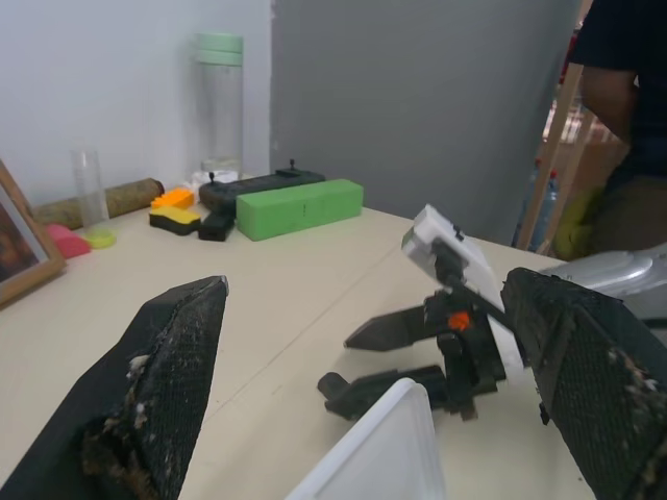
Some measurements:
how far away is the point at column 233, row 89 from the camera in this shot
703 mm
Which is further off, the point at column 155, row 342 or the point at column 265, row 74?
the point at column 265, row 74
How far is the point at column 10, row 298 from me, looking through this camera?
405 mm
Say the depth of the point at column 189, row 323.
77 mm
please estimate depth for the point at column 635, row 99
827 mm
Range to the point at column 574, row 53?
832 mm
